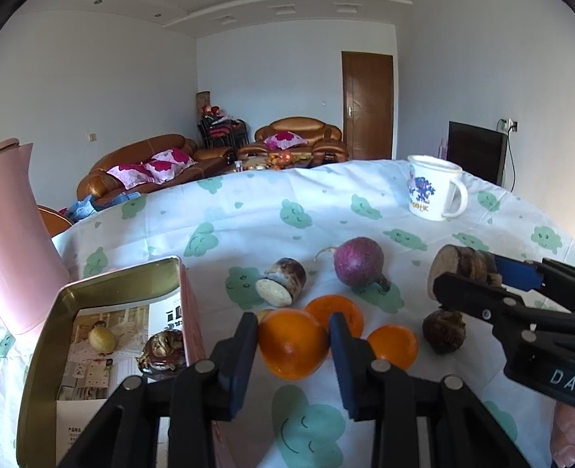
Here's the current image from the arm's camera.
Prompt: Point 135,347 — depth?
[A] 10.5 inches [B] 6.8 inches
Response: [B]

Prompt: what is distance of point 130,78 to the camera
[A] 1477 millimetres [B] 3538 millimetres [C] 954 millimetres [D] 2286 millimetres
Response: [D]

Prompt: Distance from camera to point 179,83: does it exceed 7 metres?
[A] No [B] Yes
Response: [A]

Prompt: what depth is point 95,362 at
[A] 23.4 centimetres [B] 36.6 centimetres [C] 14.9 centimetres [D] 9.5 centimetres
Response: [C]

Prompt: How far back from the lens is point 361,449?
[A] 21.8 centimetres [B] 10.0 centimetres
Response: [B]

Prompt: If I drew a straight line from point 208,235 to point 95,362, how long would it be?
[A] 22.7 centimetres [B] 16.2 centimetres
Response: [A]

